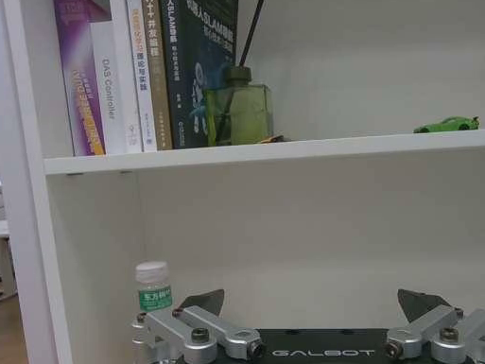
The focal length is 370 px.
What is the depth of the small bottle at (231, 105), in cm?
53.5
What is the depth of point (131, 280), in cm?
62.6
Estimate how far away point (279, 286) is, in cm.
68.6
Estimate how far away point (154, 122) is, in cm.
47.2
